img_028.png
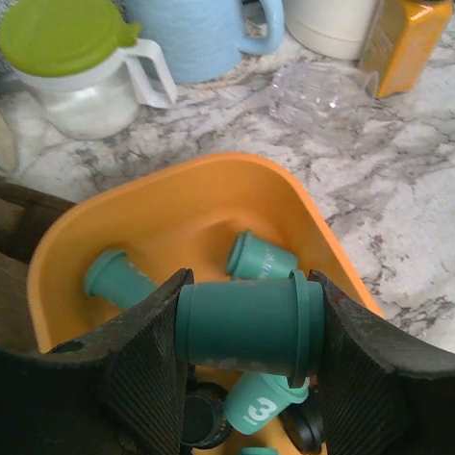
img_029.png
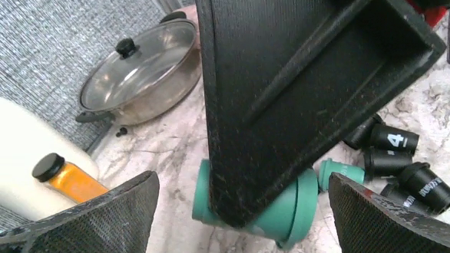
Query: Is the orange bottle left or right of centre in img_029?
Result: Left
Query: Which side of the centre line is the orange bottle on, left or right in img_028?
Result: Right
